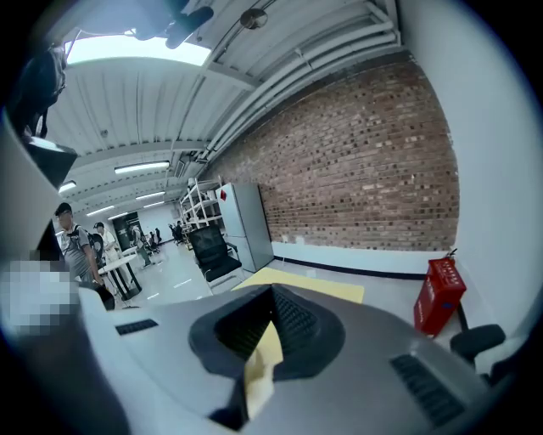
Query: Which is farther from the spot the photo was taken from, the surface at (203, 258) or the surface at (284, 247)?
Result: The surface at (284, 247) sits farther back.
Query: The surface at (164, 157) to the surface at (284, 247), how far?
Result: Roughly 345 centimeters.
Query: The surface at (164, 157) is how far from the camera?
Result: The camera is 238 centimeters from the surface at (164, 157).
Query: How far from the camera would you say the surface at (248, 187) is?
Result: The surface at (248, 187) sits about 194 centimeters away.
